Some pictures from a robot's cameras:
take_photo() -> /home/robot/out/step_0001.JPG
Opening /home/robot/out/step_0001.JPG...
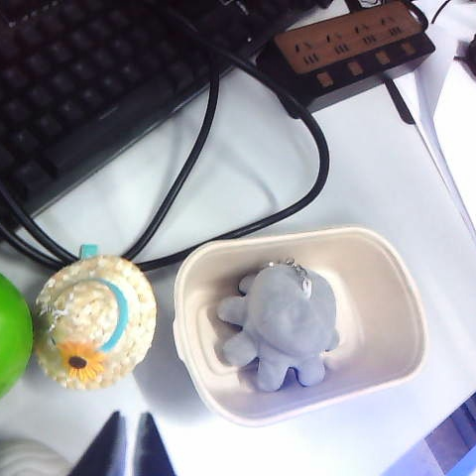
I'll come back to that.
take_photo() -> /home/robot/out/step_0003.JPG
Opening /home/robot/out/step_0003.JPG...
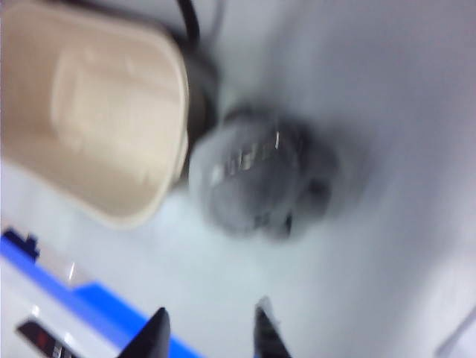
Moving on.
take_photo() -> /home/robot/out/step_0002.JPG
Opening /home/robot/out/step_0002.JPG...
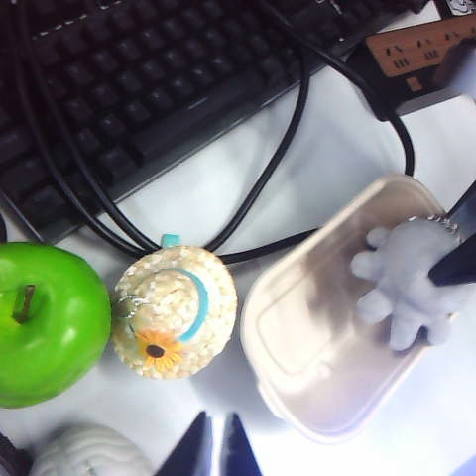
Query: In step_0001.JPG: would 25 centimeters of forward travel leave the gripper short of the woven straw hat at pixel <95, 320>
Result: No.
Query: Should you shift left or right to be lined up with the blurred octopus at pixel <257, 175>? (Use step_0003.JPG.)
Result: Right, I think.
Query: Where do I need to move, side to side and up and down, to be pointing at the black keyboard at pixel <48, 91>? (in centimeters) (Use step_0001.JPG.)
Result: Move 7.9 centimeters left and 2.0 centimeters up to align with the black keyboard at pixel <48, 91>.
